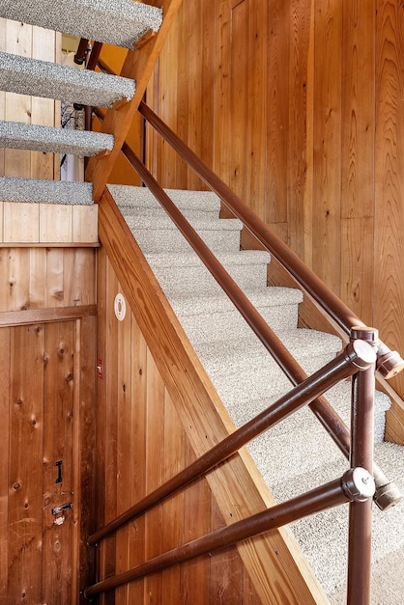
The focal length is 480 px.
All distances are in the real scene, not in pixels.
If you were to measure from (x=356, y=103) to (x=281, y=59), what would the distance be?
2.37 ft

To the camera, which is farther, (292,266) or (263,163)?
(263,163)

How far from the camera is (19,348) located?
2.59 meters

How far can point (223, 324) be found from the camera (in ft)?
7.57

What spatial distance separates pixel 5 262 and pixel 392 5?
222 centimetres

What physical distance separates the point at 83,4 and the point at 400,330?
5.96ft

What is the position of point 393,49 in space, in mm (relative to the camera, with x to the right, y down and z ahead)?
(876, -1159, 2112)

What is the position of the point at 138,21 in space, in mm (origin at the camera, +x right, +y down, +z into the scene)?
(-220, -979, 1585)

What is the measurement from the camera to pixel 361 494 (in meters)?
1.05

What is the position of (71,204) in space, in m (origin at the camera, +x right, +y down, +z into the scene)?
(-0.68, -0.51, 2.43)

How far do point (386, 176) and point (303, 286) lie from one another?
1.21 metres

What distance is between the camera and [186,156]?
1.91 metres

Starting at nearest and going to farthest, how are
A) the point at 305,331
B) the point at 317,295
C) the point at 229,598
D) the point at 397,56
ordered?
the point at 317,295 → the point at 229,598 → the point at 397,56 → the point at 305,331

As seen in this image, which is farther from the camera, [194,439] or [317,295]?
[194,439]

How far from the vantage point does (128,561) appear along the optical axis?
2379mm

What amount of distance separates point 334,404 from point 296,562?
2.86 feet

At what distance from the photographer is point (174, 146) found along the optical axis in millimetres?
1967

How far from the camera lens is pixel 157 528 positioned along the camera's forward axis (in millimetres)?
2043

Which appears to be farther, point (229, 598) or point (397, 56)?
point (397, 56)

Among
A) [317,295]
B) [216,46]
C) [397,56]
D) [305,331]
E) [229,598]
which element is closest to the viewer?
[317,295]

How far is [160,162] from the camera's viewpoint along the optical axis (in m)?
4.19

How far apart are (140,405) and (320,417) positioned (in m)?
1.14

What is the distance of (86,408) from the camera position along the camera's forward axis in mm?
2848
